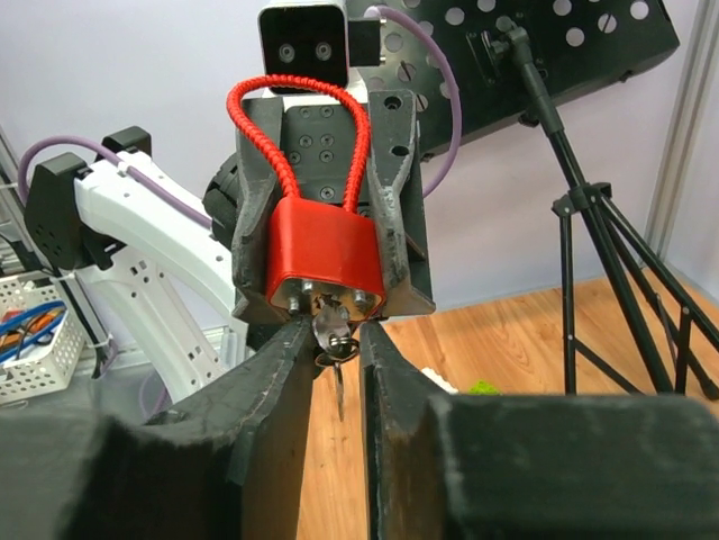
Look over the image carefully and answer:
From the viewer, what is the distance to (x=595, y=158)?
2.639ft

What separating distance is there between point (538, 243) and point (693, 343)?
0.919ft

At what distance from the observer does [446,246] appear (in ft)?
2.777

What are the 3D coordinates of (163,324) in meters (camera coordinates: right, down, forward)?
(-0.194, 0.054, 0.475)

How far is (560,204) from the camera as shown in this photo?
0.565 m

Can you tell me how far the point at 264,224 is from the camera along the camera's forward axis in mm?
145

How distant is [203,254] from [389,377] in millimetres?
289

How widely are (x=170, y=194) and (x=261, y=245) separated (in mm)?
266

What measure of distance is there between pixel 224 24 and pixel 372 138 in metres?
0.537

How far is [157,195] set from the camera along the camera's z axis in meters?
0.373

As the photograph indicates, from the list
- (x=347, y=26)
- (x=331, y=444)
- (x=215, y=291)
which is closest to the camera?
(x=347, y=26)

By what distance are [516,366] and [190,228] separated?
53.1cm

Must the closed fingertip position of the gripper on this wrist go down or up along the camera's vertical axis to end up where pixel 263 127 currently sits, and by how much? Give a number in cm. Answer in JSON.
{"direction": "up", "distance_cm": 7.7}

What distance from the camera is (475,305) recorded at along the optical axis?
84.5 centimetres

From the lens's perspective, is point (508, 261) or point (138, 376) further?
point (508, 261)

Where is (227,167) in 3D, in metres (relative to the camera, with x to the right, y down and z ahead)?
(-0.083, -0.065, 0.303)

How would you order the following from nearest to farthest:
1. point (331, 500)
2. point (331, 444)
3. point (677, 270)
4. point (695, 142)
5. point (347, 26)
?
point (347, 26) → point (331, 500) → point (331, 444) → point (695, 142) → point (677, 270)

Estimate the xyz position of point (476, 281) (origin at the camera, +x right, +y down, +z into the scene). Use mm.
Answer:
(216, 22, 891)

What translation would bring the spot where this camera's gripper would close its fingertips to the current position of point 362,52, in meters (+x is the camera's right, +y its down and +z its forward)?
(0.009, -0.127, 0.093)

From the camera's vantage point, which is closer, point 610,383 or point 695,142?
point 610,383

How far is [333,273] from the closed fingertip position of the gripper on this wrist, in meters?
0.022

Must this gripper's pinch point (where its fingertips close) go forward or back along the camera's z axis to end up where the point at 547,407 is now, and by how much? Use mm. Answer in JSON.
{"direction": "back", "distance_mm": 114}

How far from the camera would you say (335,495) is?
22.80 inches

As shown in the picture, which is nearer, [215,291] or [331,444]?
[215,291]

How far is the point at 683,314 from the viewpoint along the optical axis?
487 millimetres

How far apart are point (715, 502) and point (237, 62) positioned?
709mm

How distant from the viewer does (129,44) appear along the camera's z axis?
2.017 feet
